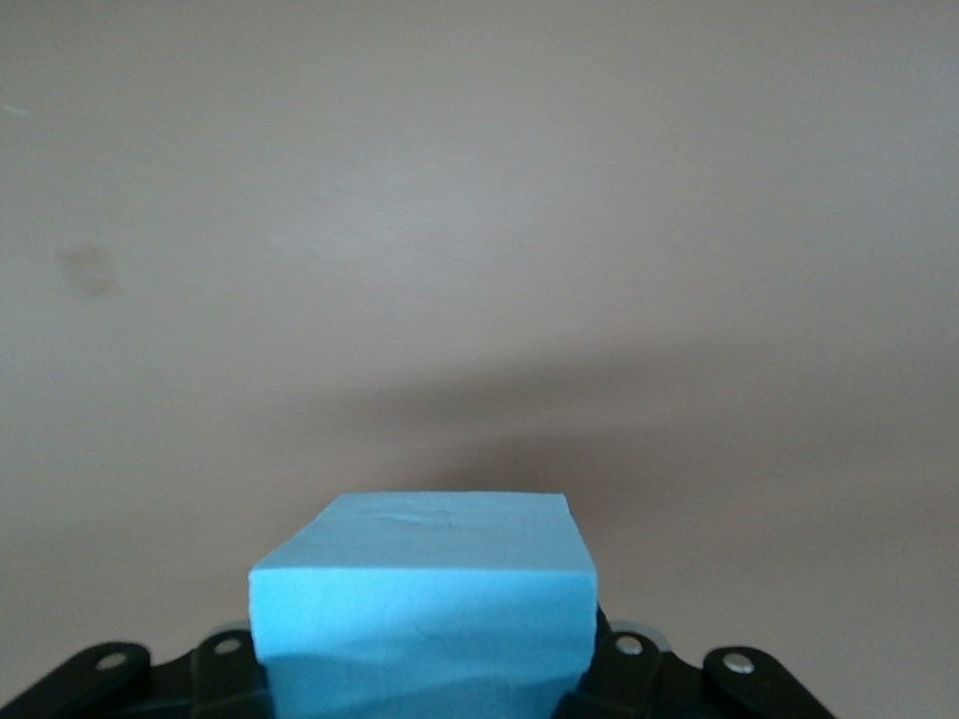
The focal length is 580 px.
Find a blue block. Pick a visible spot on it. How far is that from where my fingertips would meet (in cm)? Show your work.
Where the fingertips would meet: at (447, 585), depth: about 16.4 cm
Blue block: at (411, 605), depth: about 11.2 cm
Ahead = object depth - fingertip depth = 11.2 - 16.4 = -5.2 cm
Right of the fingertips: about -0.4 cm
Down from the fingertips: about -1.6 cm
Straight-line distance = sqrt(ahead^2 + right^2 + down^2) = sqrt((-5.2)^2 + (-0.4)^2 + (-1.6)^2) = 5.5 cm
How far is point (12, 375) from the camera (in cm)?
33.2
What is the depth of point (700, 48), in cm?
32.3
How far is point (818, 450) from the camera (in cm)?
35.6
